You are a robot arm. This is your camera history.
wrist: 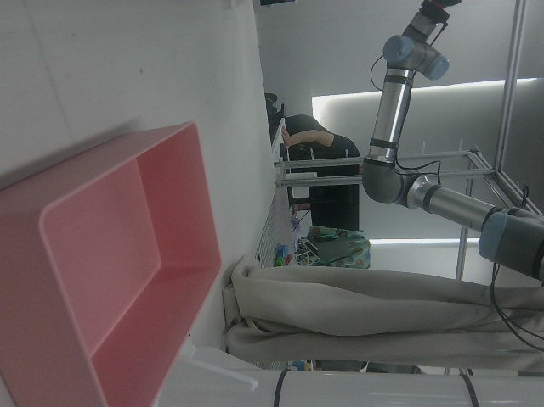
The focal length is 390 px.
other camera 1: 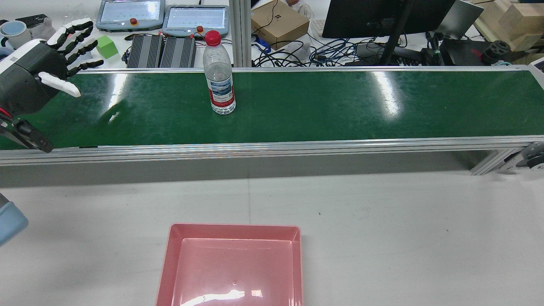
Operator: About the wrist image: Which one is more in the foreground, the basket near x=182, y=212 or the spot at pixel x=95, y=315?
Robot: the spot at pixel x=95, y=315
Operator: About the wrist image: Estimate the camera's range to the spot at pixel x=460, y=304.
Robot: 36.7 inches
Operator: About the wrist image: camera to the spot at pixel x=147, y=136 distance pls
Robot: 19.3 inches
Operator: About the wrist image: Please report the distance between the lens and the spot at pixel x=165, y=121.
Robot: 27.0 inches
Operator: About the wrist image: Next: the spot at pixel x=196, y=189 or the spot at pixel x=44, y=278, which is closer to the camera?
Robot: the spot at pixel x=44, y=278
